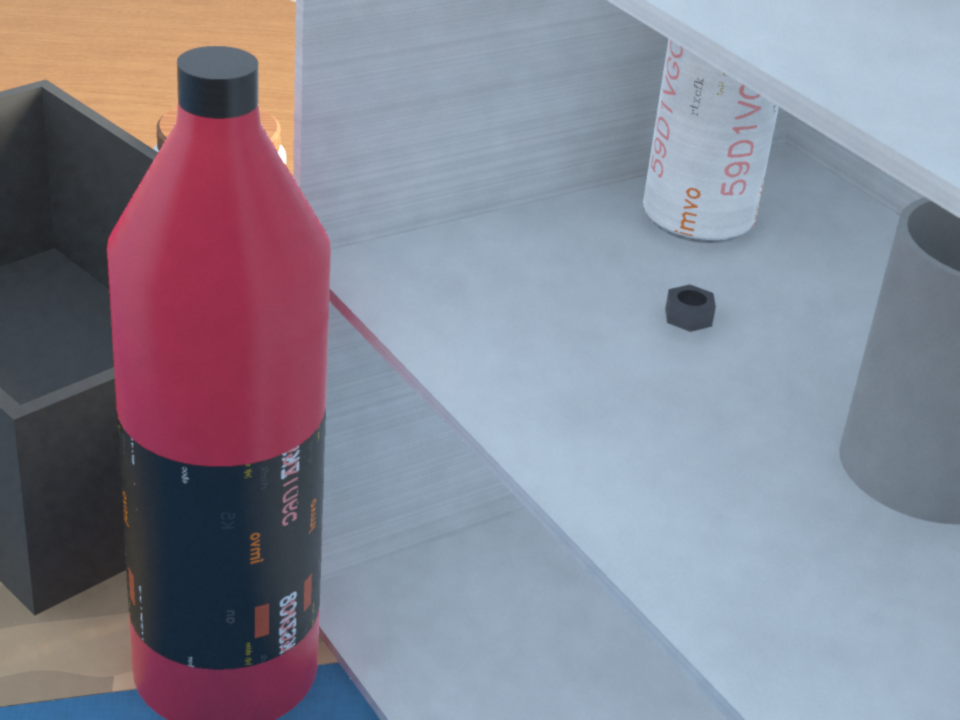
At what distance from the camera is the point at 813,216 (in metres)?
0.760

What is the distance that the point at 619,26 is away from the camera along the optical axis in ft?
2.367

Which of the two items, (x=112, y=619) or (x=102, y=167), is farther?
(x=102, y=167)

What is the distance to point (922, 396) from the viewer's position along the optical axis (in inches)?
21.69

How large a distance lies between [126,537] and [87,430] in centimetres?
7.4

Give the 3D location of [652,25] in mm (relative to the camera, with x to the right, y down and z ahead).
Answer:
(48, -93, 443)

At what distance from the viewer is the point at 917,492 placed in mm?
570

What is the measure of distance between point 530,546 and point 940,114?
484 millimetres

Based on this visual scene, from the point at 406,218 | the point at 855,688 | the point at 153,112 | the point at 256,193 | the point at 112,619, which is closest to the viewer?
the point at 855,688

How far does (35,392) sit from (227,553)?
0.306 m

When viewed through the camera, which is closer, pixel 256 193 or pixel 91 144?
pixel 256 193

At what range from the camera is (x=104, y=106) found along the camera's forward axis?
124.36 inches

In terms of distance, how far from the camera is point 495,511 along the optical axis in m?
0.854

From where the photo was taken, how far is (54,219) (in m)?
1.046

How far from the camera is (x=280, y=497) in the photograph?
664 mm

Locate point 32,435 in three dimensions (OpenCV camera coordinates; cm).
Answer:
(-20.4, 3.4, 72.6)

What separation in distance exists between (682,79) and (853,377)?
15.0cm
